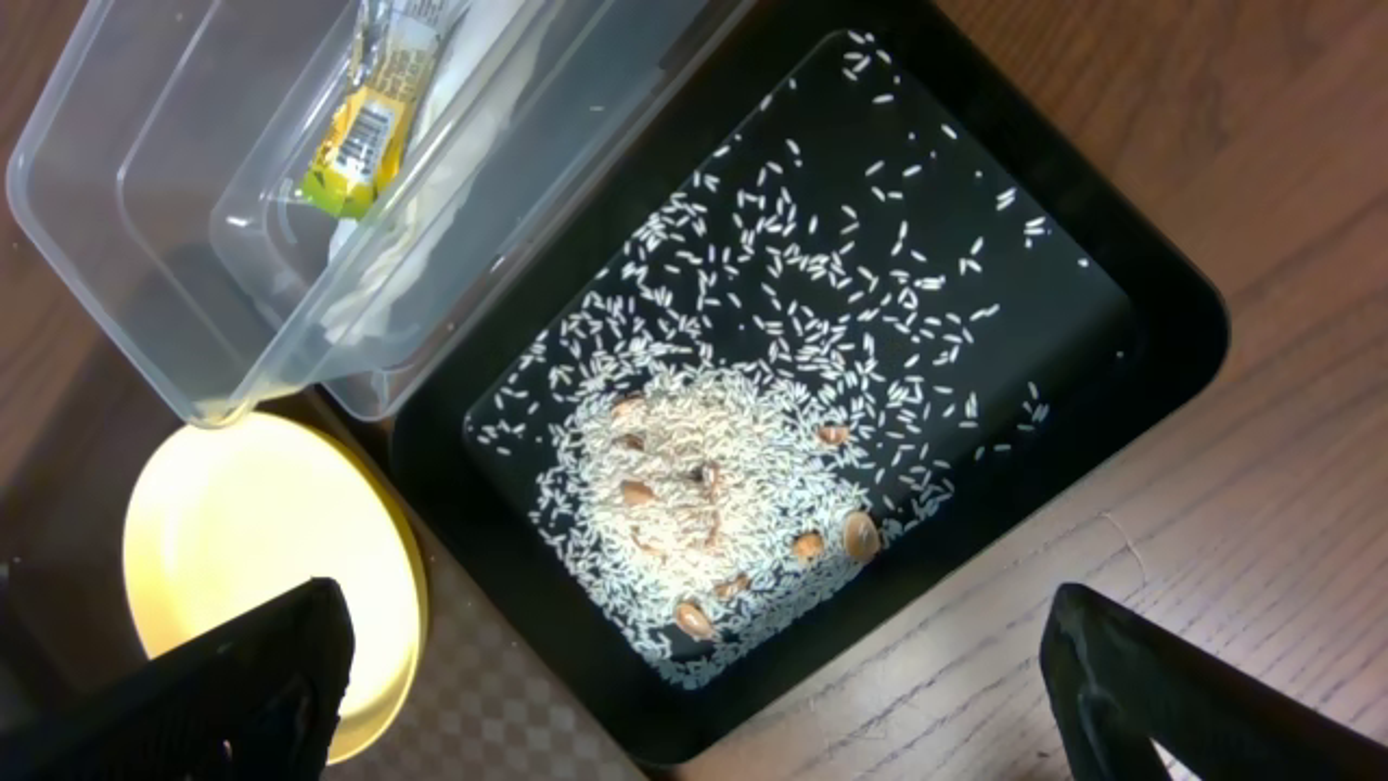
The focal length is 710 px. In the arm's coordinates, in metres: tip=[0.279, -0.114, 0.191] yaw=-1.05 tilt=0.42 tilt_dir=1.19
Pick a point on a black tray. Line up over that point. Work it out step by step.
Black tray: pixel (1042, 152)
Spot straight below the gripper: (820, 426)
Gap right in the picture ≈ 0.074 m
Gap up in the picture ≈ 0.101 m
Picture right, in the arm's axes = (cos(yaw), sin(yaw)) = (cos(-1.05), sin(-1.05)) = (0.498, -0.867)
Picture up, in the arm's axes = (-sin(yaw), cos(yaw)) = (0.867, 0.498)
Move = gap right * picture right + gap up * picture up = 0.074 * (0.498, -0.867) + 0.101 * (0.867, 0.498) = (0.124, -0.014) m
Target = tip + move = (0.279, -0.114) + (0.124, -0.014) = (0.403, -0.128) m
Distance to move = sqrt(0.124^2 + (-0.014)^2) = 0.125 m
Lined up already (within 0.02 m)? 0.125 >= 0.02, so no
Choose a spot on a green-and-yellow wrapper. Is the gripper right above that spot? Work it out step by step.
Green-and-yellow wrapper: pixel (363, 131)
Spot straight below the gripper: (820, 426)
Gap right in the picture ≈ -0.181 m
Gap up in the picture ≈ 0.117 m
Picture right, in the arm's axes = (cos(yaw), sin(yaw)) = (cos(-1.05), sin(-1.05)) = (0.498, -0.867)
Picture up, in the arm's axes = (-sin(yaw), cos(yaw)) = (0.867, 0.498)
Move = gap right * picture right + gap up * picture up = -0.181 * (0.498, -0.867) + 0.117 * (0.867, 0.498) = (0.011, 0.215) m
Target = tip + move = (0.279, -0.114) + (0.011, 0.215) = (0.290, 0.101) m
Distance to move = sqrt(0.011^2 + 0.215^2) = 0.215 m
Lined up (within 0.02 m)? 0.215 >= 0.02, so no
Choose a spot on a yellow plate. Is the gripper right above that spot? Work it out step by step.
Yellow plate: pixel (239, 562)
Spot straight below the gripper: (820, 426)
Gap right in the picture ≈ -0.306 m
Gap up in the picture ≈ -0.090 m
Picture right, in the arm's axes = (cos(yaw), sin(yaw)) = (cos(-1.05), sin(-1.05)) = (0.498, -0.867)
Picture up, in the arm's axes = (-sin(yaw), cos(yaw)) = (0.867, 0.498)
Move = gap right * picture right + gap up * picture up = -0.306 * (0.498, -0.867) + (-0.090) * (0.867, 0.498) = (-0.230, 0.220) m
Target = tip + move = (0.279, -0.114) + (-0.230, 0.220) = (0.049, 0.106) m
Distance to move = sqrt((-0.230)^2 + 0.220^2) = 0.318 m
Lined up (within 0.02 m)? 0.318 >= 0.02, so no
